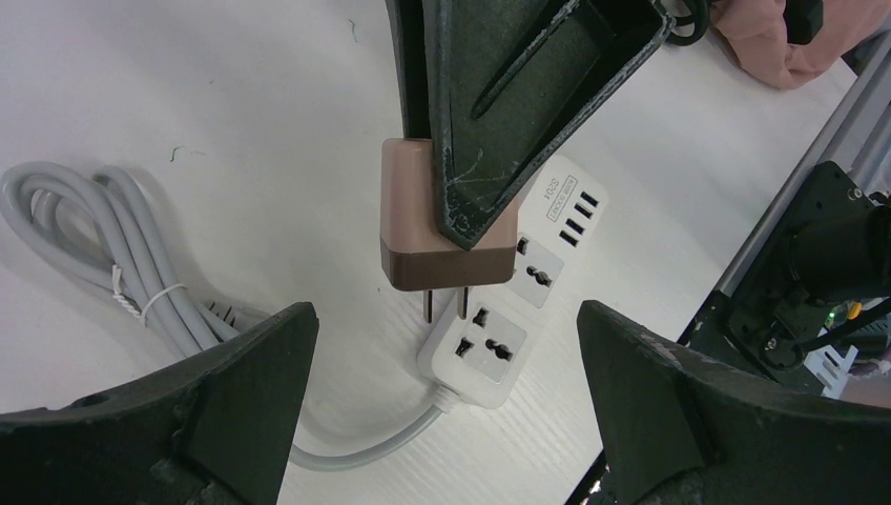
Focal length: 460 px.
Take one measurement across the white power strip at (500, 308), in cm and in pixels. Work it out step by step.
Real span ≈ 15.7 cm
Endpoints: (453, 391), (582, 169)
Span in the image = √((582 - 453)² + (391 - 169)²) = 257 px
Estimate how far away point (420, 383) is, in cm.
26.4
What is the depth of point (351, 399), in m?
0.252
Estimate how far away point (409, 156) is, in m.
0.126
